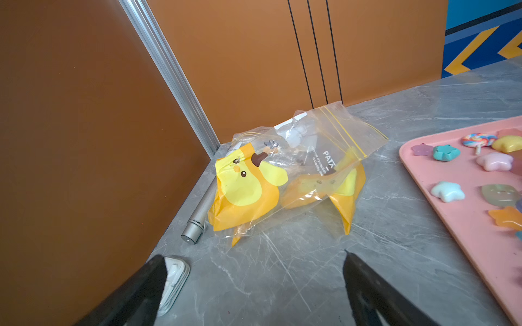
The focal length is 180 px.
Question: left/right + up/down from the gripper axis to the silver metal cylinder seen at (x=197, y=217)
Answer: left: 93 mm and down: 123 mm

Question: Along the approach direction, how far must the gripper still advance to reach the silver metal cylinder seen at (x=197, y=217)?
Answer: 162 mm

